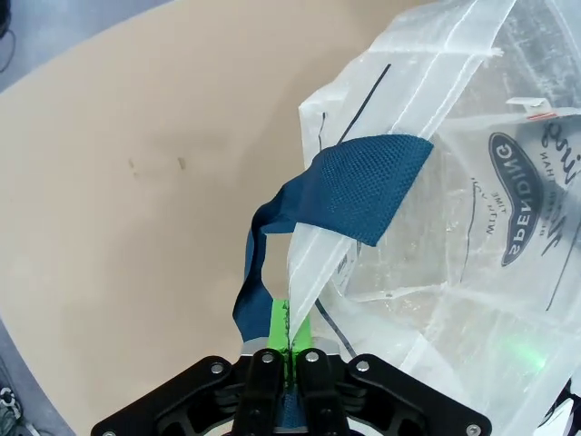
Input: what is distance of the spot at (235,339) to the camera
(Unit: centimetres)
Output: 39.1 cm.
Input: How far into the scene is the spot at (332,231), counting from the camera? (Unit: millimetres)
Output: 109 mm.
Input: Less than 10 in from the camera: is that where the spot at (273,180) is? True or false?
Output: False.
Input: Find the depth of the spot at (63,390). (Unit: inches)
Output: 15.5 in.
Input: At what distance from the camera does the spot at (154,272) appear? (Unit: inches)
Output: 14.5 in.
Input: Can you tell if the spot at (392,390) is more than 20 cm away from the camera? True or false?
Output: False.
